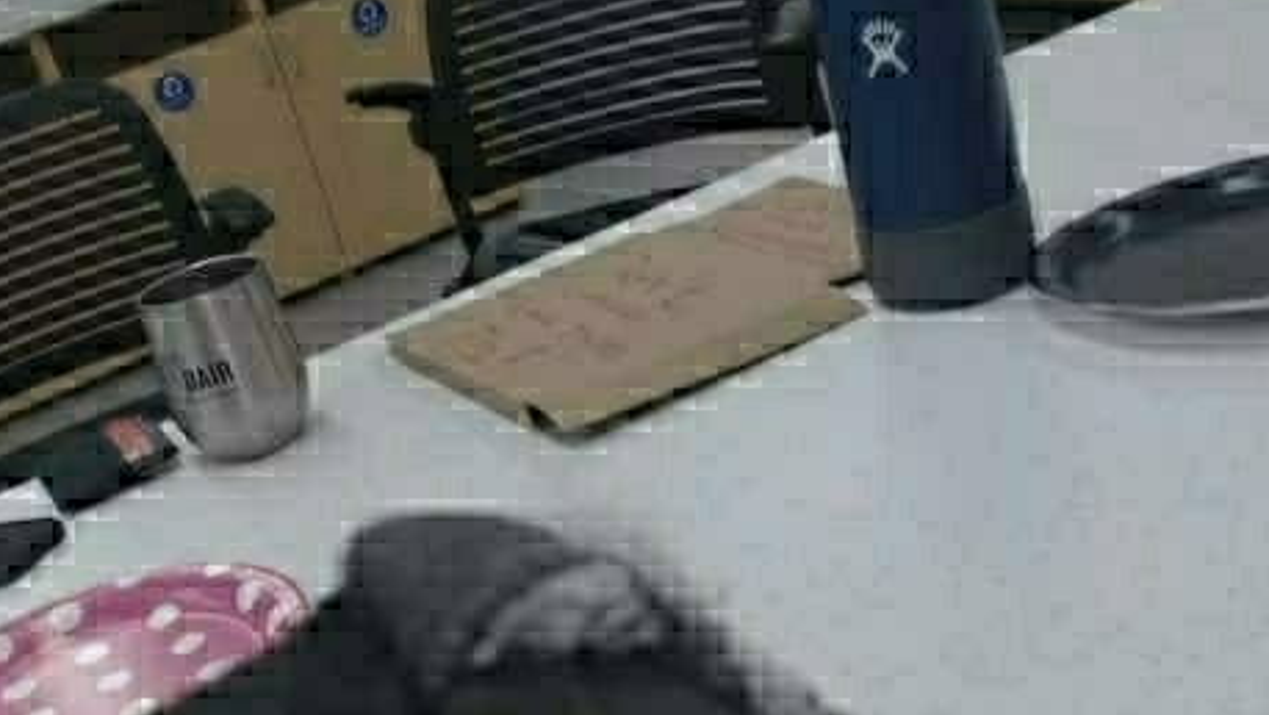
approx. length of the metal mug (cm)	11.6
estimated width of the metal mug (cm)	7.7
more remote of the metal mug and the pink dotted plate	metal mug
